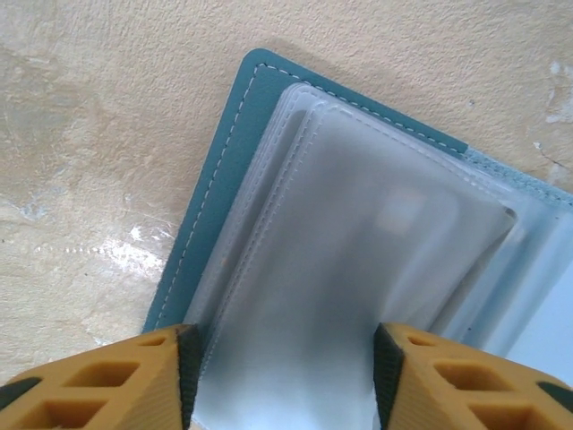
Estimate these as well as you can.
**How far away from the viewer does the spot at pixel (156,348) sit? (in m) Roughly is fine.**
0.08 metres

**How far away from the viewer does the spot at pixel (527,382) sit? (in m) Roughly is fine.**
0.06 metres

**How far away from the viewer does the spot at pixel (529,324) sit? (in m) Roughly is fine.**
0.09 metres

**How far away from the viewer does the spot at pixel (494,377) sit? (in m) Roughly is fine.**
0.07 metres

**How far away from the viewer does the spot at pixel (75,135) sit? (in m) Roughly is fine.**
0.09 metres

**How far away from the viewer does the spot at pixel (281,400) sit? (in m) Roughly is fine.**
0.09 metres

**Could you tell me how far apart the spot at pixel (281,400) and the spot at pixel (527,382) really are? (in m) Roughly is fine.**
0.06 metres

